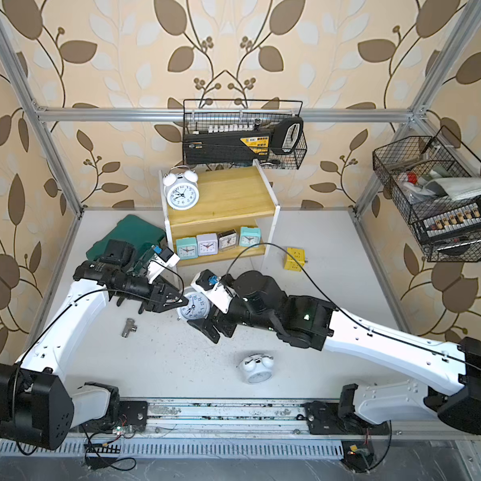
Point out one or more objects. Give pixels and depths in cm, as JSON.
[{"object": "lilac square alarm clock", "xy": [207, 243], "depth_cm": 86.0}, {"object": "clear square alarm clock", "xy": [227, 240], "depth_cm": 87.5}, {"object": "small grey metal clip", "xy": [130, 326], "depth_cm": 89.9}]
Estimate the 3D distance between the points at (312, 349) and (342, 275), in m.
0.610
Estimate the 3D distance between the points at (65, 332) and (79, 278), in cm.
11.5
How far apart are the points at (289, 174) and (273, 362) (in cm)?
69.8
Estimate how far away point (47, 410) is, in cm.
39.6
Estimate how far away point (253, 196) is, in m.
0.796
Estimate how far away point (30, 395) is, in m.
0.455
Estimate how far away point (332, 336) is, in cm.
46.7
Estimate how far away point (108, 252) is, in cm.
64.7
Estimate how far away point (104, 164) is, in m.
1.096
